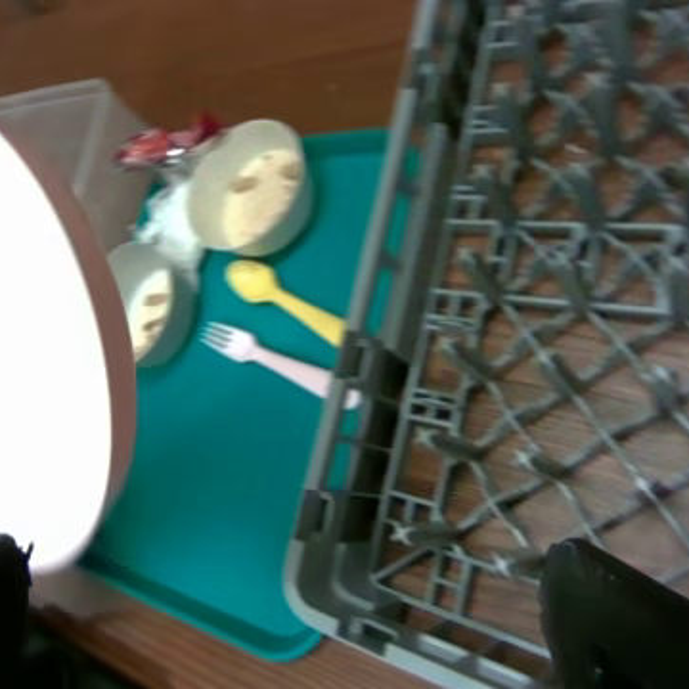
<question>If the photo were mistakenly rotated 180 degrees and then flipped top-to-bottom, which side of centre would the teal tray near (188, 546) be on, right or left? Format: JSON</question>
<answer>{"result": "right"}</answer>
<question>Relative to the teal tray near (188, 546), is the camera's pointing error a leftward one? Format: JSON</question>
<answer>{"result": "no"}</answer>
